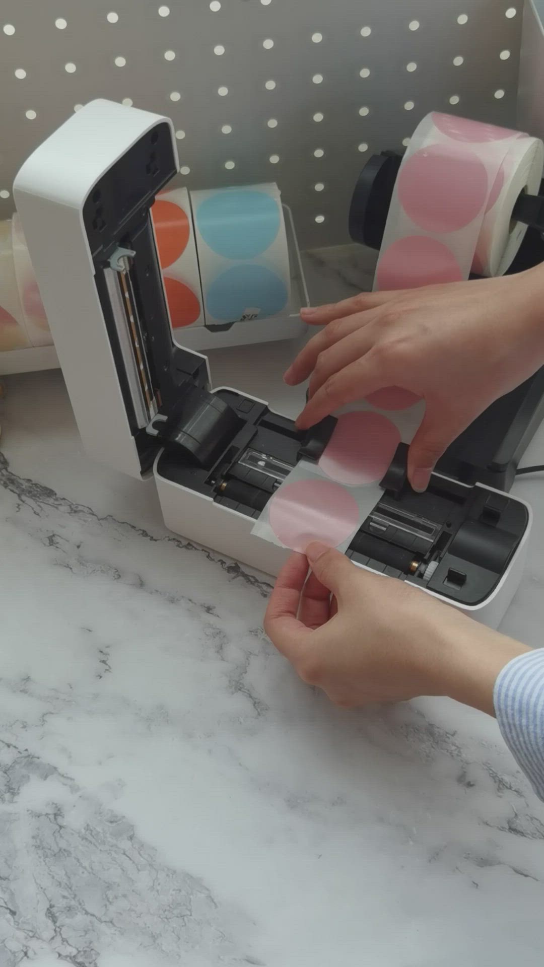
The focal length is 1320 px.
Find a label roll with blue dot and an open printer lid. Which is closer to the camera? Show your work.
Label roll with blue dot: pixel (242, 254), depth ≈ 78.3 cm
Open printer lid: pixel (83, 272), depth ≈ 64.7 cm
Compare the depths: 64.7 < 78.3
Closer: open printer lid
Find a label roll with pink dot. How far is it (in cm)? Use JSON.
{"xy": [29, 290], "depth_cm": 77.7}
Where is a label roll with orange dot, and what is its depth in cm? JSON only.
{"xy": [178, 257], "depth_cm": 78.1}
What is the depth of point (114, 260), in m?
0.657
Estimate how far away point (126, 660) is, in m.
0.748
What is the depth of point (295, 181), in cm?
86.5
